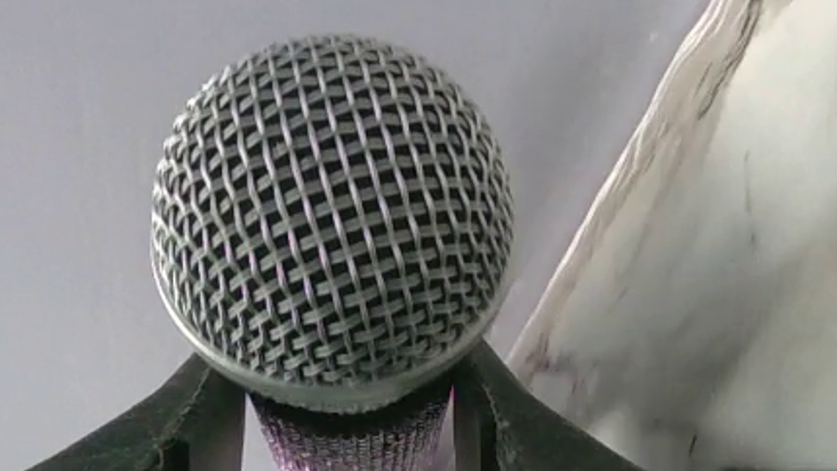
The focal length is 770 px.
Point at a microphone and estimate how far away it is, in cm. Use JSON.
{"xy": [335, 213], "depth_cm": 9.3}
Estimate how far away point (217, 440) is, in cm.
11.4
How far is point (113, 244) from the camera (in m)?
0.199
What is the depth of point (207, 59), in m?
0.155
